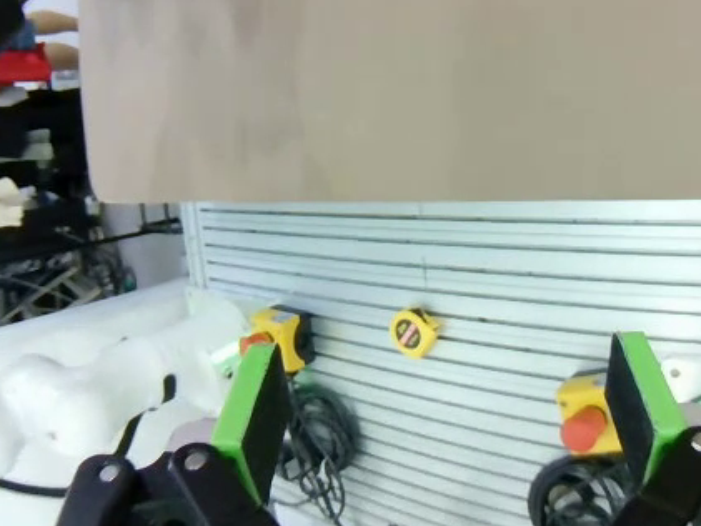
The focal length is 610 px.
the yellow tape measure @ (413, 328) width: 61 millimetres
